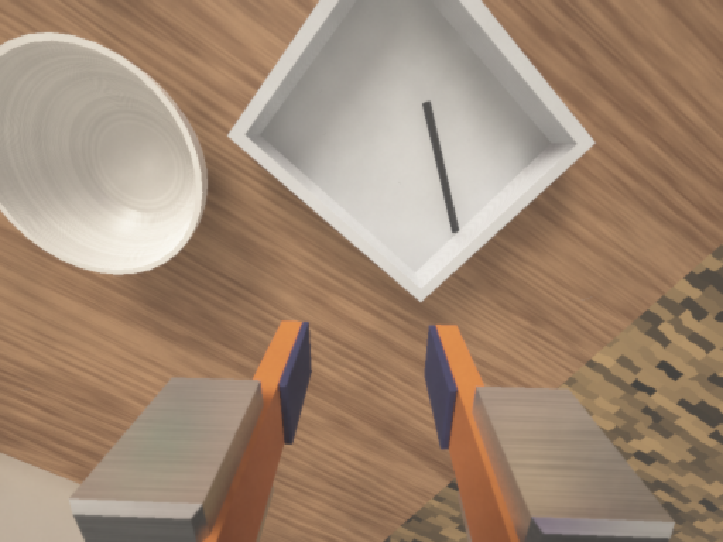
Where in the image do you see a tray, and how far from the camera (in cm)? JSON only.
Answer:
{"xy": [381, 136], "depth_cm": 19.6}

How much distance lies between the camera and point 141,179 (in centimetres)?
20.8

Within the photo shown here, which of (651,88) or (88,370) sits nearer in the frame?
(651,88)

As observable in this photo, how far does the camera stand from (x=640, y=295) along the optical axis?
0.23 m

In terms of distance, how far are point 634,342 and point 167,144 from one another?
4.485 feet

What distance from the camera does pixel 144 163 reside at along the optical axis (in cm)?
20.4

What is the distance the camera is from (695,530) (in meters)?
1.42

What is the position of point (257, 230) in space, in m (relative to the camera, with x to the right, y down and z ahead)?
(-0.070, -0.027, 0.223)

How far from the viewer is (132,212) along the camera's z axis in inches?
8.42

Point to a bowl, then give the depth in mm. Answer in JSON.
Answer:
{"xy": [95, 155], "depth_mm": 203}

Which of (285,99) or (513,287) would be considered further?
(513,287)

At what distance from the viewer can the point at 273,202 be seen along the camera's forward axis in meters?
0.21

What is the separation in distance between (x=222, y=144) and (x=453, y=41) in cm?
14.4

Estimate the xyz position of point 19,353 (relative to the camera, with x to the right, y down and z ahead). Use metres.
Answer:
(-0.274, 0.066, 0.265)

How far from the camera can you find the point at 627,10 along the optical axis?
0.569 ft

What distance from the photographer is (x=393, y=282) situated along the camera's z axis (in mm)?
235

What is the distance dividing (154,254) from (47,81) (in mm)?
100

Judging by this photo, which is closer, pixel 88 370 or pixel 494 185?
pixel 494 185

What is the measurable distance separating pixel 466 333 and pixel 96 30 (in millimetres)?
295
